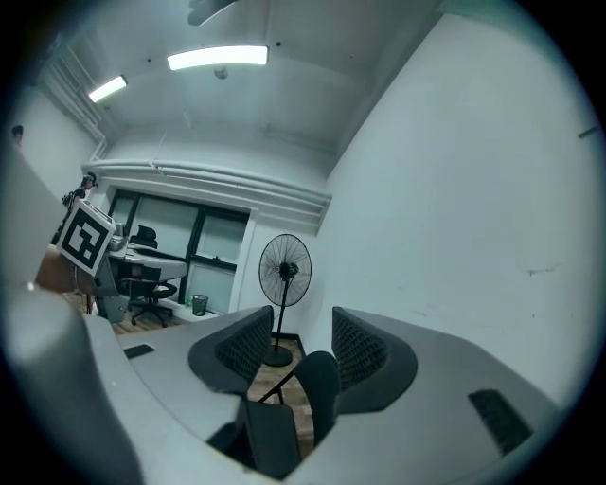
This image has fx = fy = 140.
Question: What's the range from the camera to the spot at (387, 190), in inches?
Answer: about 28.2 in

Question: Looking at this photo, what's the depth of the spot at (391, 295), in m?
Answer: about 0.555 m

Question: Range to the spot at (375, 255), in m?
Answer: about 0.738 m

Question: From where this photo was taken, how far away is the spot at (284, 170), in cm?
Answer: about 206.6 cm

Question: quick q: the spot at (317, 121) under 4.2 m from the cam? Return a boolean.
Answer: true

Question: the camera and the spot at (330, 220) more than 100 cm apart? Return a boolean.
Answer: true

